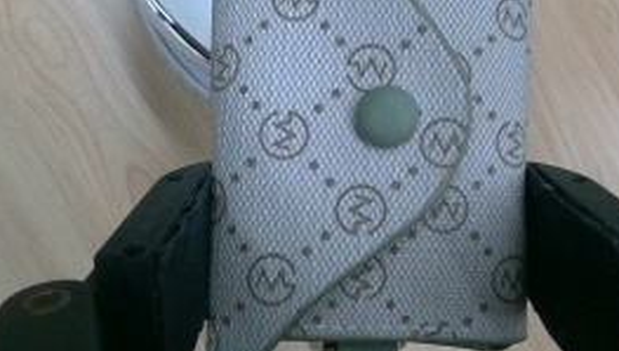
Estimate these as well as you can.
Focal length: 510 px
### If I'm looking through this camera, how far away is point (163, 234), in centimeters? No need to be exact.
I'd estimate 7 cm.

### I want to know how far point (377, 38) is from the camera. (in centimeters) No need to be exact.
Estimated at 8 cm.

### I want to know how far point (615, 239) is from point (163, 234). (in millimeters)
approx 61 mm

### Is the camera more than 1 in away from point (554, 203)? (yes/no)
yes

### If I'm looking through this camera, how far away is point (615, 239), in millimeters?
Depth: 68 mm.

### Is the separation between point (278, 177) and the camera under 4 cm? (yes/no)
no

